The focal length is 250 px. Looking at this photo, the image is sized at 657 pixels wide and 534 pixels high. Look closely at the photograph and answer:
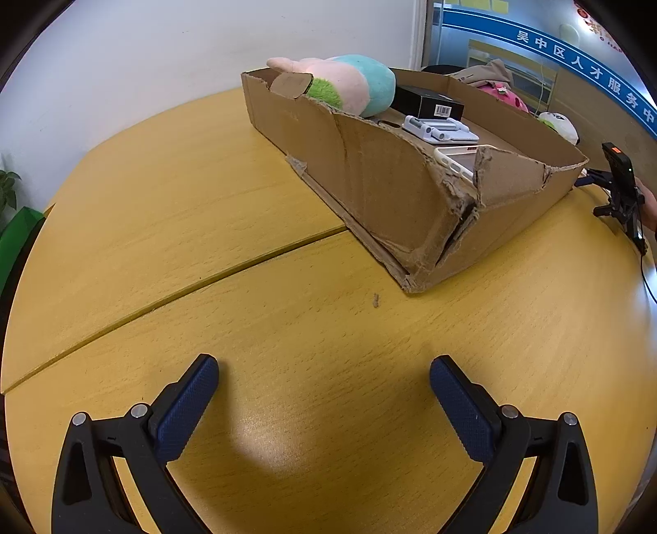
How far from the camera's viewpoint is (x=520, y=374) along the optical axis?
0.106 meters

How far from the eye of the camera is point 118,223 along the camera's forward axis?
0.584 feet

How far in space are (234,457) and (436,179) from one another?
5.59 inches

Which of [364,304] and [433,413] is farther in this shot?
[364,304]

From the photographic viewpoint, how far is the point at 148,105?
46.9 cm

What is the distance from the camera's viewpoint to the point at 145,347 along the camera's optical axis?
11.4 cm

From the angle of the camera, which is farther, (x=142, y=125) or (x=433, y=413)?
(x=142, y=125)

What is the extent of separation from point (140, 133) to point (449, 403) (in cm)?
67.3

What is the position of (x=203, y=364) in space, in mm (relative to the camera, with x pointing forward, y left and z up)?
(94, 52, -35)

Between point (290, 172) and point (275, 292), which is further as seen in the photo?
point (290, 172)

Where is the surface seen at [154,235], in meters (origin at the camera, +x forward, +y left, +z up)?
(0.166, 0.137, 0.038)

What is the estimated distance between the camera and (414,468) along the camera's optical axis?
0.084 meters

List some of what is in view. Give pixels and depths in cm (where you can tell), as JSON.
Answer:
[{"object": "pastel plush toy", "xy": [349, 82]}, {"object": "bare yellow wooden table", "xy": [164, 229], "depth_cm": 16.9}, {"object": "blue band", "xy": [575, 61]}, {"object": "pale phone case", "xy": [456, 160], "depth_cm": 22.0}, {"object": "black carton", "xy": [426, 102], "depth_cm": 26.2}, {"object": "white folding stand", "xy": [439, 129], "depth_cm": 26.6}]

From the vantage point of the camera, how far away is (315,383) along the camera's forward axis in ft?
0.360

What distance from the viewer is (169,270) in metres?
0.145

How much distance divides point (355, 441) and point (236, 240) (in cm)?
14.0

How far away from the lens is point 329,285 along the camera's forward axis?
0.142 meters

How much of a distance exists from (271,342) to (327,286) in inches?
1.74
